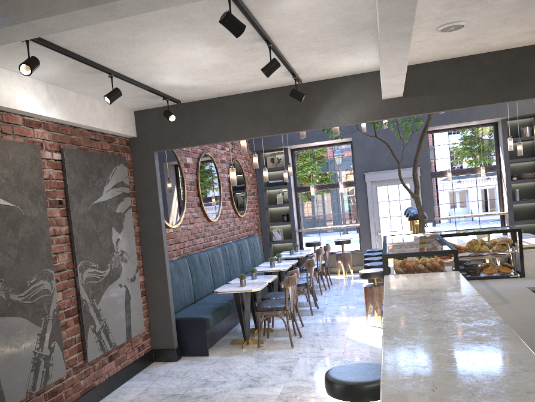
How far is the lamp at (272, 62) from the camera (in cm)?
408.9
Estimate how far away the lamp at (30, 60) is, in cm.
343.0
